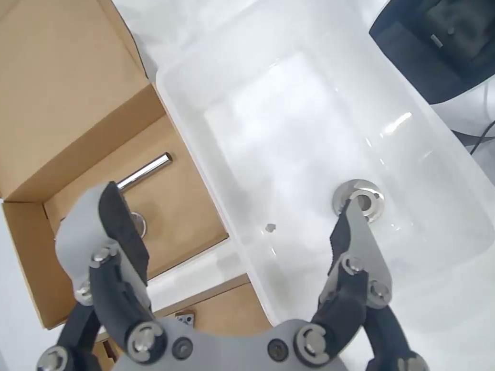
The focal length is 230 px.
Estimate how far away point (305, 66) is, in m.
0.291
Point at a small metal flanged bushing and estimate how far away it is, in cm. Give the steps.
Pixel: (359, 189)
Edges: (333, 193), (383, 204)
Size in the image = sqrt((383 - 333)^2 + (204 - 193)^2) = 51 px
Real size: about 5.7 cm
Distance from the camera = focal length * real size / size in the image = 230 * 5.7 / 51 = 25.7 cm
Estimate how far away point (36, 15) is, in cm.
30.0
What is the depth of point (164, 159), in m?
0.334
